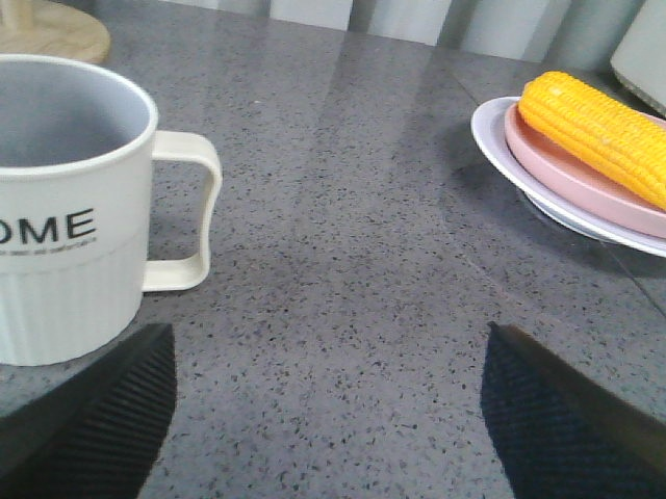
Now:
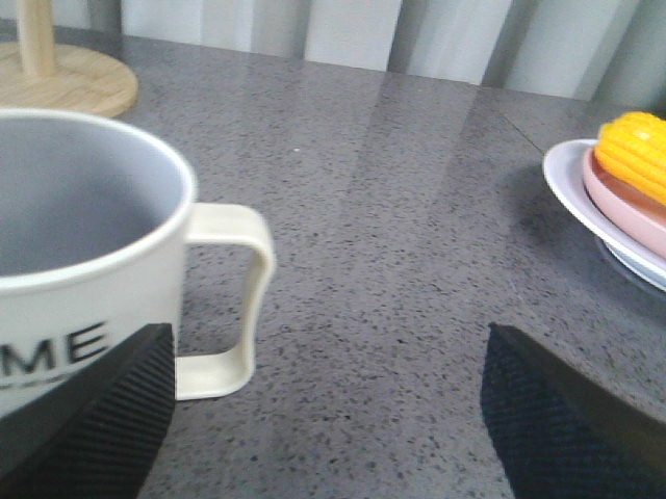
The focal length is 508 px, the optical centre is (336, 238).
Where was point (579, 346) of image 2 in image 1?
[482, 266]
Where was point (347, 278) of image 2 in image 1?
[294, 209]
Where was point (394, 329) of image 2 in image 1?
[330, 249]
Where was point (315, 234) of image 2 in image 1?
[269, 174]
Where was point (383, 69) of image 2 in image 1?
[344, 28]
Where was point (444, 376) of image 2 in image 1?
[367, 284]
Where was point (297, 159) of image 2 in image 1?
[257, 110]
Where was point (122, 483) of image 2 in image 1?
on the gripper
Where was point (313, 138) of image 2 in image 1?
[273, 92]
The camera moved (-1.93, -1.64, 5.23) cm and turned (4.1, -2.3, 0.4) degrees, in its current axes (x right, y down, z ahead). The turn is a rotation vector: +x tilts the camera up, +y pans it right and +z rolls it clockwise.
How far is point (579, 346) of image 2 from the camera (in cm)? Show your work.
Match in image 1: (482, 266)
Lens distortion: small
Corrected for the turn = (482, 266) rotated by (-4.1, 2.3, -0.4) degrees = (506, 302)
Disparity in x = 506 - 579 = -73 px
Pixels from centre = 506 - 336 = 170 px
Depth = (focal length * move right - pixels from centre * move ahead) / disparity = (508 * (-1.93) - 170 * 5.23) / (-73) = (-980.44 - 889.1) / (-73) = -1869.54 / (-73) = 25.6 cm
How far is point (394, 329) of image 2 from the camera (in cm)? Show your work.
Match in image 1: (330, 249)
Lens distortion: small
Corrected for the turn = (330, 249) rotated by (-4.1, 2.3, -0.4) degrees = (351, 285)
Disparity in y = 285 - 329 = -44 px
Pixels from centre = 285 - 238 = 47 px
Depth = (focal length * move down - pixels from centre * move ahead) / disparity = (508 * (-1.64) - 47 * 5.23) / (-44) = (-833.12 - 245.81) / (-44) = -1078.93 / (-44) = 24.5 cm
